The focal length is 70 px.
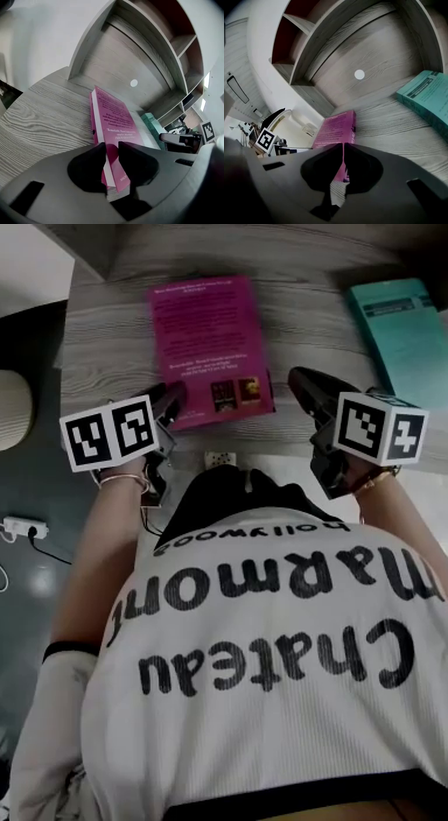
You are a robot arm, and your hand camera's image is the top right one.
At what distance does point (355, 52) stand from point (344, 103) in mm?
311

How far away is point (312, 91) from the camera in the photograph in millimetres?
446

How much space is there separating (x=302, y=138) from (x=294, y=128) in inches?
6.12

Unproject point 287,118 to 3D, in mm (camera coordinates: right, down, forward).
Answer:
(-583, 81, 709)

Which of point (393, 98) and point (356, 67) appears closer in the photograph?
point (393, 98)

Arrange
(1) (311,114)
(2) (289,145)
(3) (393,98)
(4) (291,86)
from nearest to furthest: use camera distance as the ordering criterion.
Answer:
(3) (393,98) < (4) (291,86) < (2) (289,145) < (1) (311,114)

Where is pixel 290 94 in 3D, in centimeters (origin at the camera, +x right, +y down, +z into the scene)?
(-54.4, -20.6, 70.3)

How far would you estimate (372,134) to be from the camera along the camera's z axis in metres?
0.16

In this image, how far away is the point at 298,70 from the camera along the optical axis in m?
0.29

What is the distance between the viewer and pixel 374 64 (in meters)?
0.22

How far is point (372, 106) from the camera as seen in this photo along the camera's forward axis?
23.8 cm

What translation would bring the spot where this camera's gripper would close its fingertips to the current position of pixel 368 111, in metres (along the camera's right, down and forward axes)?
(0.120, -0.054, 0.129)

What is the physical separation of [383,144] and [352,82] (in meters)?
0.32

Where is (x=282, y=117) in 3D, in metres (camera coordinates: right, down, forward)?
(-0.599, 0.056, 0.645)

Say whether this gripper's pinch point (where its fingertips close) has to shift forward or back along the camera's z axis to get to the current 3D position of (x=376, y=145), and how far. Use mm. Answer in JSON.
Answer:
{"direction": "forward", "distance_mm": 26}

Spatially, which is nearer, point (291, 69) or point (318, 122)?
point (291, 69)

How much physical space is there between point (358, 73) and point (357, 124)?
24.2 centimetres

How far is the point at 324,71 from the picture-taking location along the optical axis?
34.7cm

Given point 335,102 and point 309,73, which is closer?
point 309,73

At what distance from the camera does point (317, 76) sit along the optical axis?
392 millimetres

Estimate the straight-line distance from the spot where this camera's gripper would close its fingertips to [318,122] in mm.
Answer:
866

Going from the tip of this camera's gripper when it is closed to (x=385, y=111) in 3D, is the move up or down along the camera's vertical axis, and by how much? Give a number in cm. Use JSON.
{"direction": "up", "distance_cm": 5.5}

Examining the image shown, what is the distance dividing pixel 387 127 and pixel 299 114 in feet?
3.85

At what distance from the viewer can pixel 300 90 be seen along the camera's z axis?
0.39 metres

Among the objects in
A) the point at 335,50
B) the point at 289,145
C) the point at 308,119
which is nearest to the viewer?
the point at 335,50

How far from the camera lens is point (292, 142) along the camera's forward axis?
2.094ft

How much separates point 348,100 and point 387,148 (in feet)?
1.17
